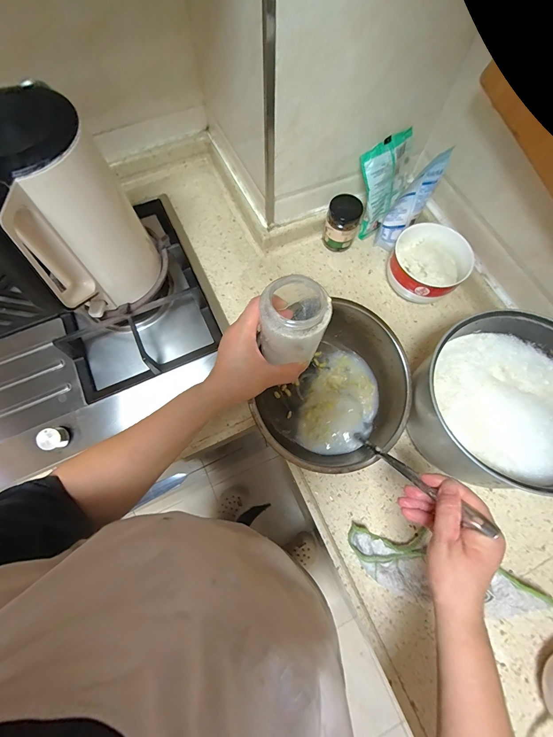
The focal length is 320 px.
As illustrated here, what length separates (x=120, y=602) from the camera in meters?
0.20

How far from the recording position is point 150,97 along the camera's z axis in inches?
23.74

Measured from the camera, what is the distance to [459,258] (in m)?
0.56

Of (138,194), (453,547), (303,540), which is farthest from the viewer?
(303,540)

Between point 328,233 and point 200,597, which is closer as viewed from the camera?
point 200,597

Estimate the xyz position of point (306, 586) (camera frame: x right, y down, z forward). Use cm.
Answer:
(3.2, 23.0, 33.5)

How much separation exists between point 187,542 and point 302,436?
0.775 feet

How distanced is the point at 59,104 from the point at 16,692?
1.516 ft

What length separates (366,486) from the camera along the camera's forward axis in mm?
483

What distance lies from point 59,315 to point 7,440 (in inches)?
8.58

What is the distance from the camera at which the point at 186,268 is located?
58.4 cm

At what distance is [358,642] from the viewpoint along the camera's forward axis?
3.625ft

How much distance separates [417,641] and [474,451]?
0.865ft

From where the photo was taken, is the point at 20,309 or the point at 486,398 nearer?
the point at 486,398

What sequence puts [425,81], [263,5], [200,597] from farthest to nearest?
[425,81], [263,5], [200,597]

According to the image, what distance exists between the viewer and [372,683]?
1.07 metres

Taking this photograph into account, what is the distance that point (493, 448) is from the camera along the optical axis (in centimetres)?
40.4

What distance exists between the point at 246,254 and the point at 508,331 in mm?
460

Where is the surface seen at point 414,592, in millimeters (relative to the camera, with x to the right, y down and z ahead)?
(185, 300, 424)

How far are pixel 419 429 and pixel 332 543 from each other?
20.9cm

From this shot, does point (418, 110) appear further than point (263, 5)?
Yes

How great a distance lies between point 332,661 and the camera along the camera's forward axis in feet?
0.84

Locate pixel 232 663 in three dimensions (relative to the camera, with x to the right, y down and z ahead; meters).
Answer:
(-0.028, 0.191, 0.206)
